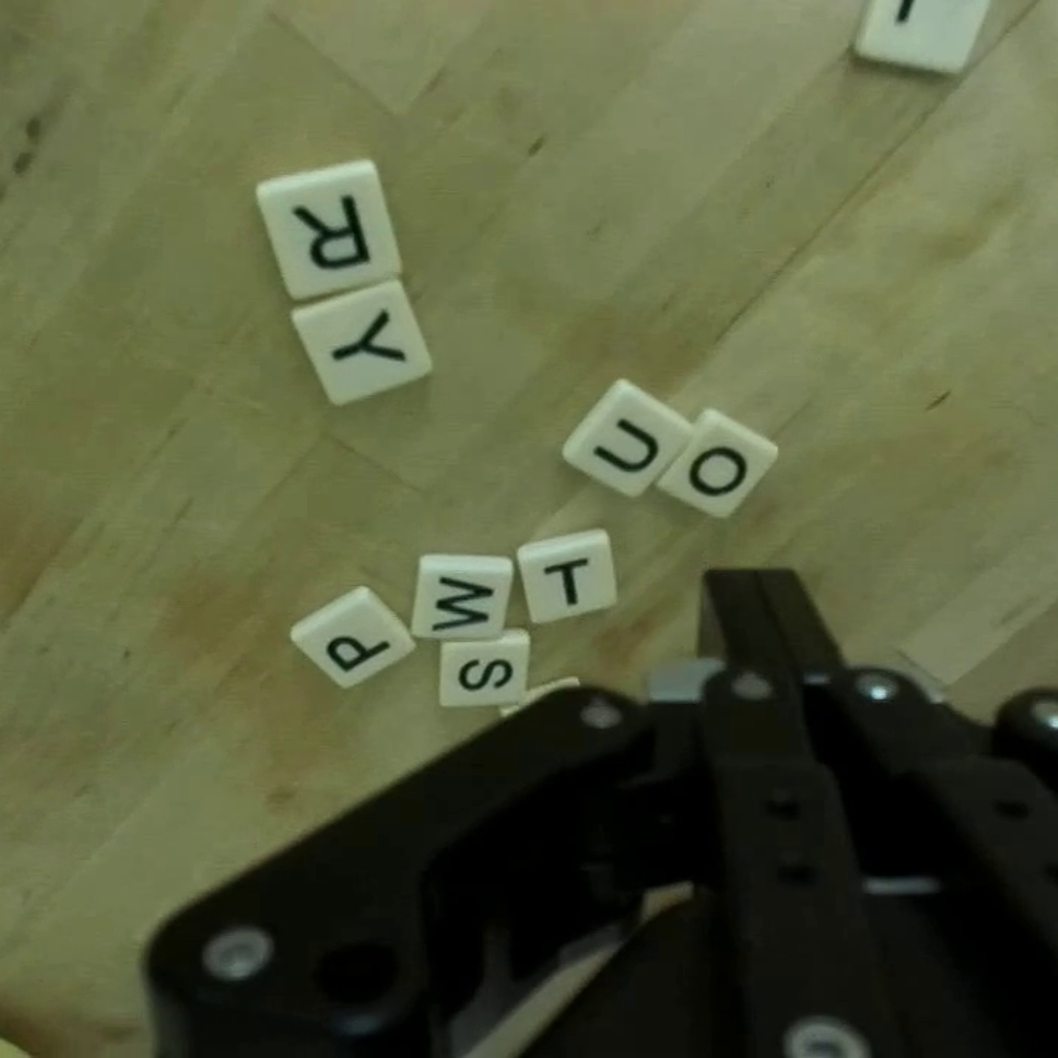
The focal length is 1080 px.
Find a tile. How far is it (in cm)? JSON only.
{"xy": [362, 340], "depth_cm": 17.9}
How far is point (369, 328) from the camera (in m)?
0.18
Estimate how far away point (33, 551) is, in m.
0.20
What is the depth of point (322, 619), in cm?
21.5
